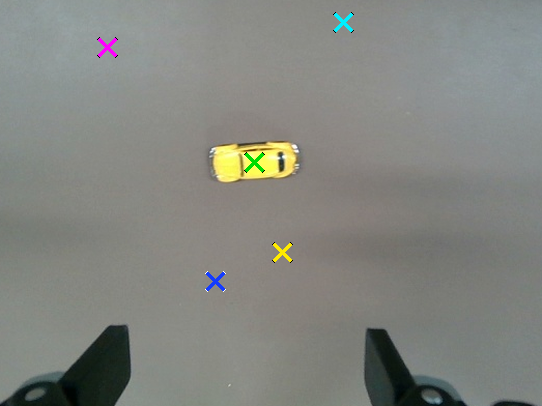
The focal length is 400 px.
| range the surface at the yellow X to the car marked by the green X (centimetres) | 13.9 |
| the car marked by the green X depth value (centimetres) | 49.6 |
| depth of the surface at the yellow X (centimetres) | 56.0 |
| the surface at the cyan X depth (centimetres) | 48.0 |
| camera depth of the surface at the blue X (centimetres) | 56.9 |
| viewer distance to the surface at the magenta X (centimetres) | 48.1 |
